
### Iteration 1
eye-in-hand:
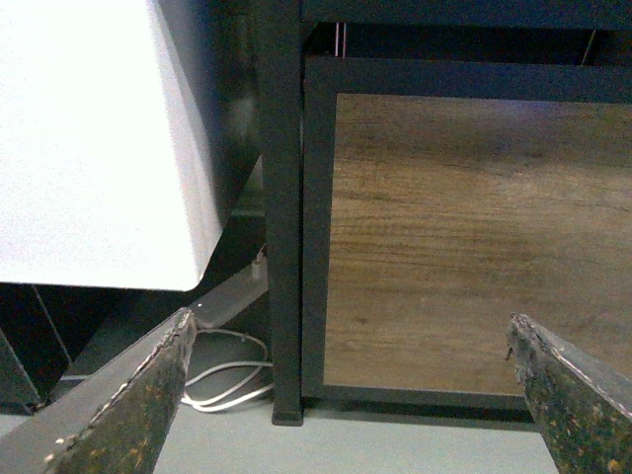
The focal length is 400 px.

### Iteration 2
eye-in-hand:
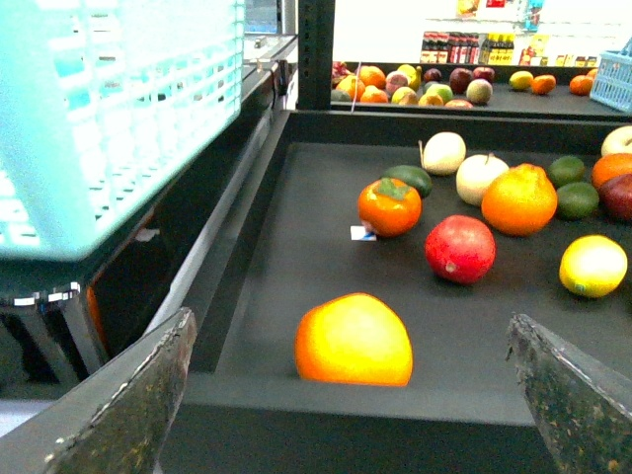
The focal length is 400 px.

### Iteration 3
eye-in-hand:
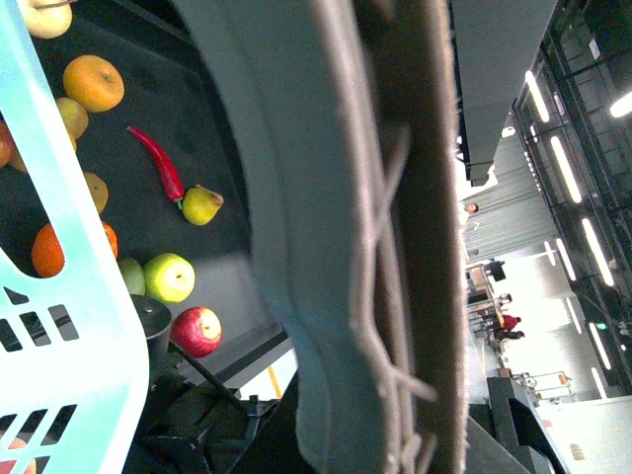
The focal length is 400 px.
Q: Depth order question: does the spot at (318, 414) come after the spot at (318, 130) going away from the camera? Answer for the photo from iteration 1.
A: Yes.
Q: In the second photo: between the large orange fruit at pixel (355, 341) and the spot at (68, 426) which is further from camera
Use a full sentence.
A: Comparing the spot at (68, 426) and the large orange fruit at pixel (355, 341), the more distant object is the large orange fruit at pixel (355, 341).
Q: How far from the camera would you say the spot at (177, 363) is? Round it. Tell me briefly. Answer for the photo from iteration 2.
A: The spot at (177, 363) sits 4 in from the camera.
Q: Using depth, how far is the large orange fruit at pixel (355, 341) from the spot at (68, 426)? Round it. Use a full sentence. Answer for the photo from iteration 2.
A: From the large orange fruit at pixel (355, 341) to the spot at (68, 426) it is 10 in.
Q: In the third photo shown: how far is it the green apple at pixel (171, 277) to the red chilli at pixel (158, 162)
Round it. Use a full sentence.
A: Measured in 3D, the distance from the green apple at pixel (171, 277) to the red chilli at pixel (158, 162) is 9 in.
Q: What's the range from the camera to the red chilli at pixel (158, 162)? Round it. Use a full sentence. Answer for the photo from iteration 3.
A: The scene depth at the red chilli at pixel (158, 162) is 28 in.
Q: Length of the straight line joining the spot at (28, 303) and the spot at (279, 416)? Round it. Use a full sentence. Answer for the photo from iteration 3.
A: In the real scene, the spot at (28, 303) and the spot at (279, 416) are separated by 8 in, point to point.
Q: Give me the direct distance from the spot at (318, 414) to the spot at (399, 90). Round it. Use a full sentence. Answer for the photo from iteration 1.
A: Taking depth into account, the spot at (318, 414) and the spot at (399, 90) are 21 in apart.
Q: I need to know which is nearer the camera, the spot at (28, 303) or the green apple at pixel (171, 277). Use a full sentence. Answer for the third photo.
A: Weighing the spot at (28, 303) against the green apple at pixel (171, 277) for camera distance, the nearer is the spot at (28, 303).
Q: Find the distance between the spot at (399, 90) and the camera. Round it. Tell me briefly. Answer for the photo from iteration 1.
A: The spot at (399, 90) is at a depth of 13 in.
